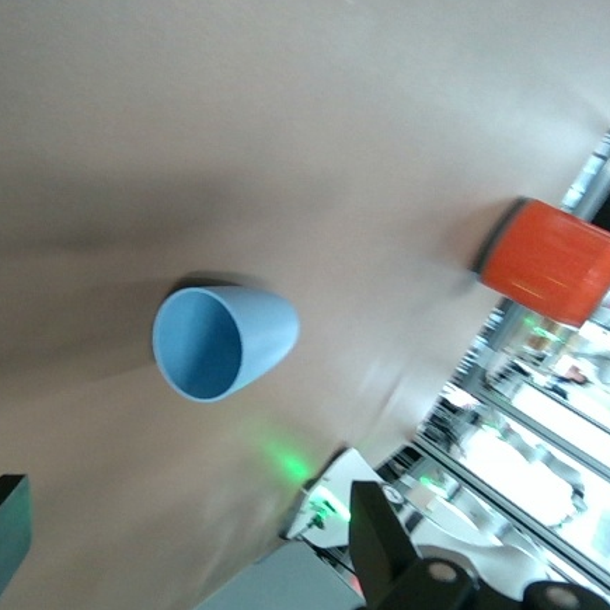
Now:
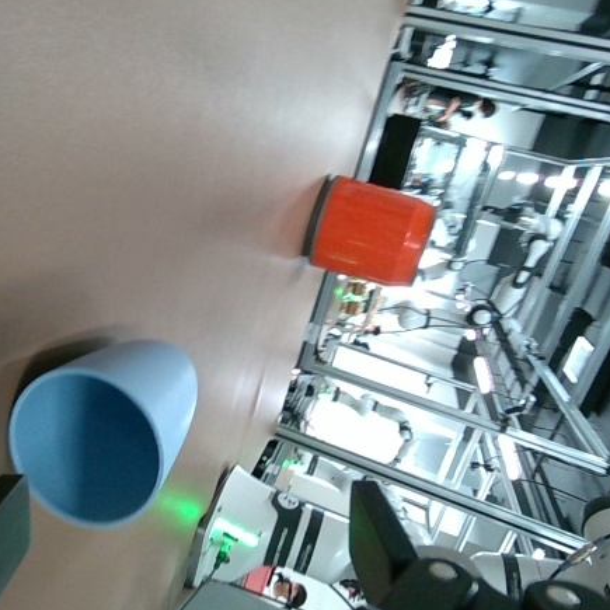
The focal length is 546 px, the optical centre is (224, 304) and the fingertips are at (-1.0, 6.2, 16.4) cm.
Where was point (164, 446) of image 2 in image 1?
[246, 361]
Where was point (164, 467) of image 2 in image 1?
[242, 375]
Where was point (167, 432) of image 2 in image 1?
[253, 355]
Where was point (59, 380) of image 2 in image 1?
[196, 297]
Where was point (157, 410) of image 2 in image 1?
[252, 338]
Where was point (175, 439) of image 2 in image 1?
[260, 364]
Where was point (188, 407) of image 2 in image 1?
[282, 348]
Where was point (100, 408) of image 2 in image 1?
[220, 332]
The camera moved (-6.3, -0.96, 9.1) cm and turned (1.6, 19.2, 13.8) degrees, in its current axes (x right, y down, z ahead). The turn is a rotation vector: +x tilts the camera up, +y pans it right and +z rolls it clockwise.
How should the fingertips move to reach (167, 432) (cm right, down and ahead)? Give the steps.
In image 1: (253, 355)
Lens distortion: small
Without the rotation = (253, 355) rotated by (-1.6, -19.2, -13.8) degrees = (81, 386)
Shift in x = 81 − 167 = -86 px
Pixels from centre = 81 − 224 = -143 px
Depth = (focal length × move right − pixels from centre × move ahead) / shift = (546 × (-6.3) − (-143) × 9.1) / (-86) = (-3439.8 − (-1301.3)) / (-86) = -2138.5 / (-86) = 24.9 cm
Right of the camera = (x − centre x) × depth / focal length = (167 − 224) × 24.9 / 546 = -2.6 cm
Down from the camera = (y − centre y) × depth / focal length = (432 − 304) × 24.9 / 546 = 5.8 cm
Offset = (right, down, depth) − fingertips = (-2.6, 5.8, 24.9) − (-1.0, 6.2, 16.4) = (-1.6, -0.4, 8.5) cm
Between the fingers? no
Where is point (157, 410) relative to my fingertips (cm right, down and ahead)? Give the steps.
In image 1: (252, 338)
Lens distortion: small
Without the rotation = (252, 338) rotated by (-1.6, -19.2, -13.8) degrees = (76, 370)
Shift in x = 76 − 157 = -81 px
Pixels from centre = 76 − 224 = -148 px
Depth = (focal length × move right − pixels from centre × move ahead) / shift = (546 × (-6.3) − (-148) × 9.1) / (-81) = (-3439.8 − (-1346.8)) / (-81) = -2093 / (-81) = 25.8 cm
Right of the camera = (x − centre x) × depth / focal length = (157 − 224) × 25.8 / 546 = -3.2 cm
Down from the camera = (y − centre y) × depth / focal length = (410 − 304) × 25.8 / 546 = 5.0 cm
Offset = (right, down, depth) − fingertips = (-3.2, 5.0, 25.8) − (-1.0, 6.2, 16.4) = (-2.2, -1.2, 9.4) cm
Between the fingers? no
